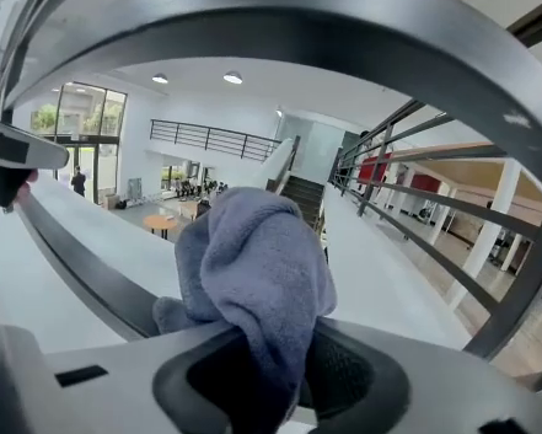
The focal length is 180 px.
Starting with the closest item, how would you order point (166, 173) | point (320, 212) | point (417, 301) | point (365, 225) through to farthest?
point (417, 301) → point (365, 225) → point (320, 212) → point (166, 173)

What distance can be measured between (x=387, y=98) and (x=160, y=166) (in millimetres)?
9963

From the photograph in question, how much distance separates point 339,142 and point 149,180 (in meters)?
8.845

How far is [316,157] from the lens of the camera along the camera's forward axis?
751.8 centimetres

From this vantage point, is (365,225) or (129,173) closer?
(365,225)

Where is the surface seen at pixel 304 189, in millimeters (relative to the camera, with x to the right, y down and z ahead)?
(1026, -847, 5675)

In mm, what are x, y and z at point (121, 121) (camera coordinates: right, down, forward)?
(-6010, -3848, 5892)

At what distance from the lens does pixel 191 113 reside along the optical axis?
6725mm

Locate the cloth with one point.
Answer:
(257, 273)

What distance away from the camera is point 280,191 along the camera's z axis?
5554 millimetres

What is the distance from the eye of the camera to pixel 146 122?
6.816 meters

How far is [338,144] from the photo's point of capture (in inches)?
284.25

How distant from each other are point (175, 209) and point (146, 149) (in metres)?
3.070

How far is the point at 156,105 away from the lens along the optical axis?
6832mm

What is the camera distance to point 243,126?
21.242 ft

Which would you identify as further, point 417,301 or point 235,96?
point 235,96

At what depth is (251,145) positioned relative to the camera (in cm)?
647.6

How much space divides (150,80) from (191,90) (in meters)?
1.661
